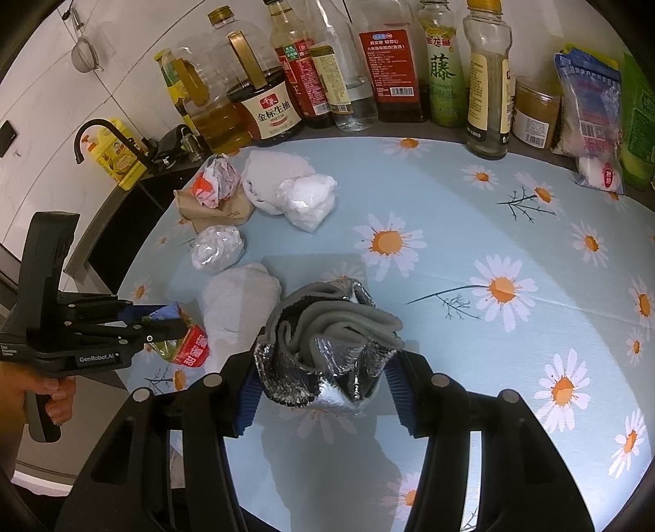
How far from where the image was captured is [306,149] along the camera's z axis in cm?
32.8

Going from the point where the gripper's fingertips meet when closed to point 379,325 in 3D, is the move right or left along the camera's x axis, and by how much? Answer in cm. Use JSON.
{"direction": "right", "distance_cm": 2.0}

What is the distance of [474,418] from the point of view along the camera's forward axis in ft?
0.203

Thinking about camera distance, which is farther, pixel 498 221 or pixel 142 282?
pixel 142 282

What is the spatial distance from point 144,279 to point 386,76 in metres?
0.441

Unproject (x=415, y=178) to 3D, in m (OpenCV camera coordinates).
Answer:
(0.096, -0.098, 0.239)

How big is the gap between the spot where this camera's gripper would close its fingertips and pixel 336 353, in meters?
0.044

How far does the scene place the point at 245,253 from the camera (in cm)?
25.8

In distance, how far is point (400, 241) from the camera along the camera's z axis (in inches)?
8.17

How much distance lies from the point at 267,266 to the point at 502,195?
247 mm

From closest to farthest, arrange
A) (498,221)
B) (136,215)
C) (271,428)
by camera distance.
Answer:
(271,428), (498,221), (136,215)

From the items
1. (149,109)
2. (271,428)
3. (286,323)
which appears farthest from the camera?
(149,109)

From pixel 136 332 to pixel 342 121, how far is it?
345 millimetres

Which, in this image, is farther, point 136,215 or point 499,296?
point 136,215

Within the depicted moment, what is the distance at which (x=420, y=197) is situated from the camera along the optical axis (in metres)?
0.225

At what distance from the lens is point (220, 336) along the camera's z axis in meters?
0.165

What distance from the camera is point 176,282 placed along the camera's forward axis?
0.275 metres

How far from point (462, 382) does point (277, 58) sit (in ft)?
1.454

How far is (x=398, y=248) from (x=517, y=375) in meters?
0.141

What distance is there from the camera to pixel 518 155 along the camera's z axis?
8.36 inches

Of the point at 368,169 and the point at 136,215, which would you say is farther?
the point at 136,215

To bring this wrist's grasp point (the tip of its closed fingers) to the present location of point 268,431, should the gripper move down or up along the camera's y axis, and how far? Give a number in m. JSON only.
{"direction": "down", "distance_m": 0.085}

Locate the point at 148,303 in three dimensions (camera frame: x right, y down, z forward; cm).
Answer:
(-23.7, 4.3, 27.7)

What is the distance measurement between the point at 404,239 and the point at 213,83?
39.9 centimetres

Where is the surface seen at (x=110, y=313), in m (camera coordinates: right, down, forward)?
(-0.199, 0.039, 0.168)

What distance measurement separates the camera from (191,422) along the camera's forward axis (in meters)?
0.055

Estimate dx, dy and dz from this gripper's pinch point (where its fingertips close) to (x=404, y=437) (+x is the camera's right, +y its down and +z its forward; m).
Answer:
(0.051, 0.072, 0.003)
